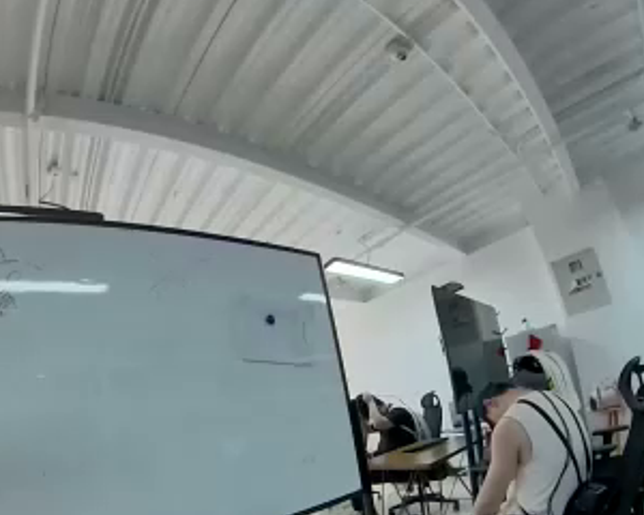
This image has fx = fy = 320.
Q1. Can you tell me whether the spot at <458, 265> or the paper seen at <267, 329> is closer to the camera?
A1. the paper seen at <267, 329>

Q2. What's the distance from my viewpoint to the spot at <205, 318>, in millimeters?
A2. 852 millimeters

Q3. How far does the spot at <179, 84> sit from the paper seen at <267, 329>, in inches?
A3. 60.1 inches

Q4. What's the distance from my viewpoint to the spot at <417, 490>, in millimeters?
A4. 2664 millimeters

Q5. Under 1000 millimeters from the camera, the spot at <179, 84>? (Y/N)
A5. N

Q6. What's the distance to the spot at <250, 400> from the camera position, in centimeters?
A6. 80.7 centimeters

